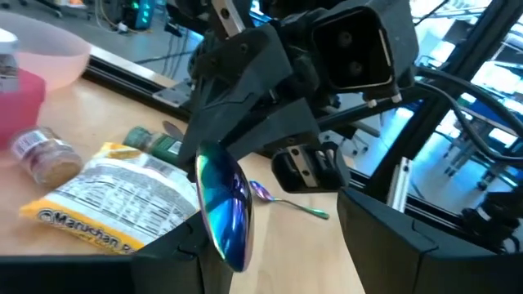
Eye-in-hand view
Relative to the gripper, the small jar at [47, 158] is on the left.
For alignment with the iridescent spoon at [262, 193], the direction of travel is left.
Seen from the camera, the small jar at [47, 158] lies at a depth of 24 cm.
